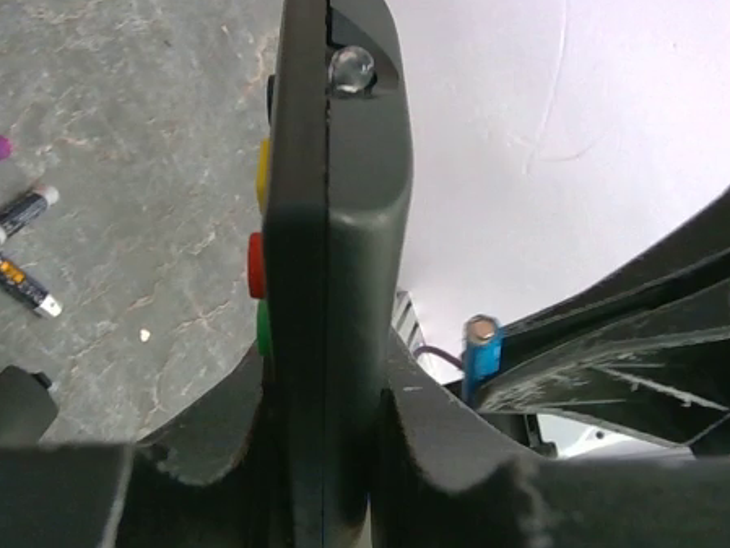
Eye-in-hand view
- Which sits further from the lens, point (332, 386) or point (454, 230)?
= point (454, 230)
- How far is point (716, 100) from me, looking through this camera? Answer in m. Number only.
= 0.688
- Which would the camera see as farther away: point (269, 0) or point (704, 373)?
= point (269, 0)
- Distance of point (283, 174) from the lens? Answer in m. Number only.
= 0.060
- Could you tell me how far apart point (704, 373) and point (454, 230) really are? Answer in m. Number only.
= 0.589
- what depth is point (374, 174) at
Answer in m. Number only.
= 0.062
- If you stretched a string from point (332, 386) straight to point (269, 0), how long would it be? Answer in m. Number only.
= 0.615
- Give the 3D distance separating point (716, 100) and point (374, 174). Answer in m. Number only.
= 0.752
